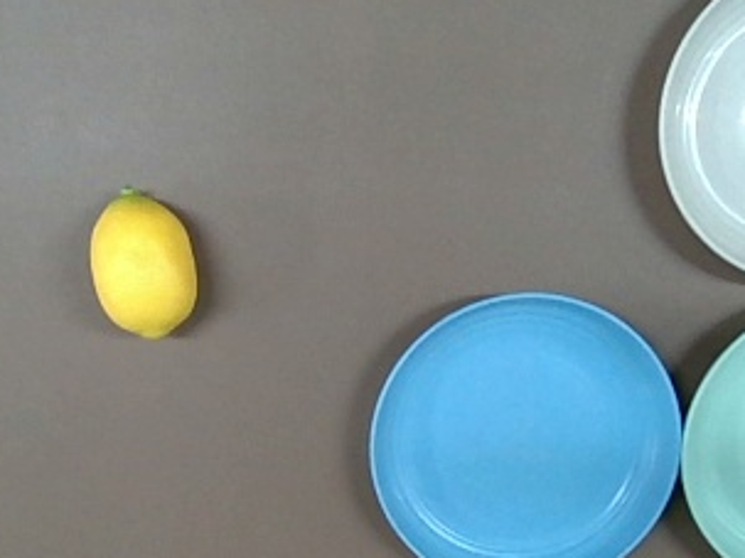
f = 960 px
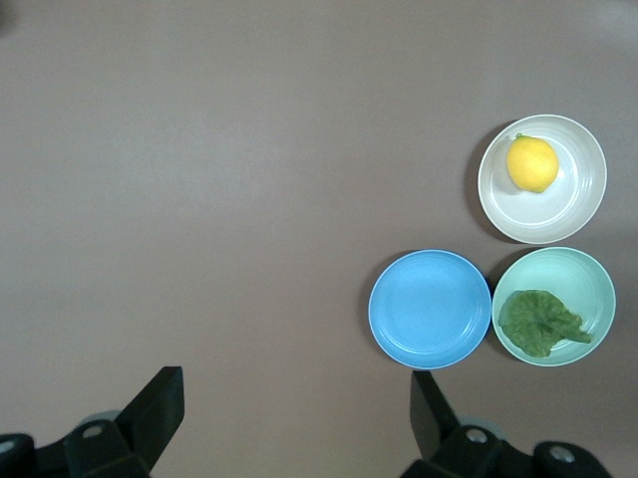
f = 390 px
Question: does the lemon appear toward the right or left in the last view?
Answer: right

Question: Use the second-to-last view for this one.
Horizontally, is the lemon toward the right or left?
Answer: left

